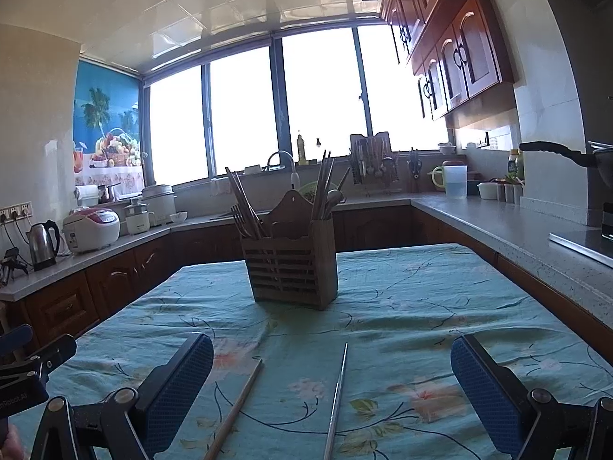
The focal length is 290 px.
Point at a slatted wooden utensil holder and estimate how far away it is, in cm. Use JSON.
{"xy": [286, 269], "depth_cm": 45.0}
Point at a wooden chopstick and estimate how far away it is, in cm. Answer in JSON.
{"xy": [222, 433], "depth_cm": 20.3}
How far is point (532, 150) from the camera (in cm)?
50.1
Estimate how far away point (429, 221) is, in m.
1.098
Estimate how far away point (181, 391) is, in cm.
7.4
